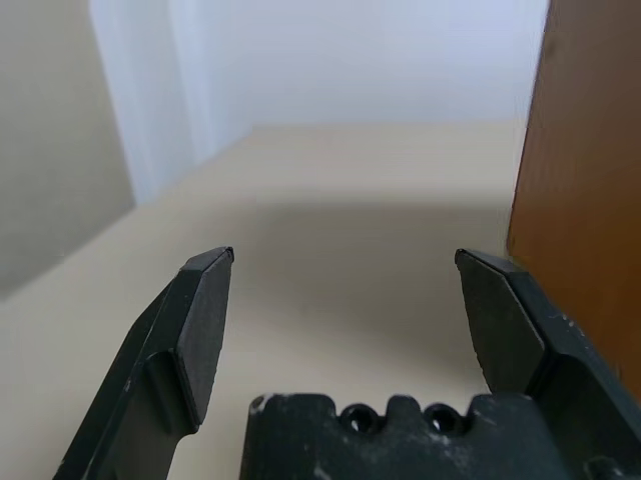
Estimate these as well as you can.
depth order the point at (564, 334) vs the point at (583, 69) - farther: The point at (583, 69).
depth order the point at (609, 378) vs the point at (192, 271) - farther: The point at (192, 271).
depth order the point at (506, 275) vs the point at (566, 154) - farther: The point at (566, 154).
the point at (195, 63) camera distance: 77.8 cm.
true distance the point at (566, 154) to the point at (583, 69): 4.3 cm.
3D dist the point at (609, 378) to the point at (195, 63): 85.8 cm.
